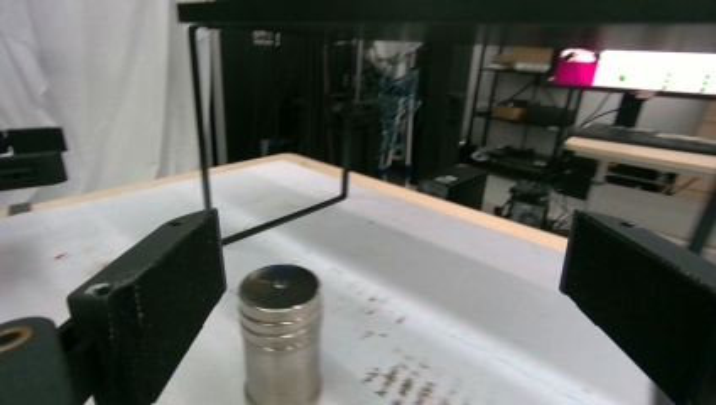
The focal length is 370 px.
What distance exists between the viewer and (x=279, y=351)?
0.17 meters

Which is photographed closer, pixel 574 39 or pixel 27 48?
pixel 574 39

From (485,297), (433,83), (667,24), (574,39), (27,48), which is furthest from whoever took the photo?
(433,83)

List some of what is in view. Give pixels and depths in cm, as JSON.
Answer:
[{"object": "cylinder", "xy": [281, 333], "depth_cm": 16.7}]

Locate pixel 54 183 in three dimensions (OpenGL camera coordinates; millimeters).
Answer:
(-227, 13, -272)

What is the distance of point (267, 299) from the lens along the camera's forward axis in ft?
0.56

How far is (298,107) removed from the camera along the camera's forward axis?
7.147ft

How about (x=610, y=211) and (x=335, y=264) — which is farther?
(x=610, y=211)

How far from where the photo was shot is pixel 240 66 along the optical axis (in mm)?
1884

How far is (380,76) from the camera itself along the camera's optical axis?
2.63 metres

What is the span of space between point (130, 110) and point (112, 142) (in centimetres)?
15.5

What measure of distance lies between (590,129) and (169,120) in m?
1.73

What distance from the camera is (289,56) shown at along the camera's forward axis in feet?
6.78

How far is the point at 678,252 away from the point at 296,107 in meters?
2.22

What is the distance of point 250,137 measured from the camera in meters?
2.04

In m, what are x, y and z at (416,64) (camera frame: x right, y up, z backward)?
(0.393, 0.917, -2.465)

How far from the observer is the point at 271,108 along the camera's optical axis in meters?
2.08

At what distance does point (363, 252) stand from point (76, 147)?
1592 mm
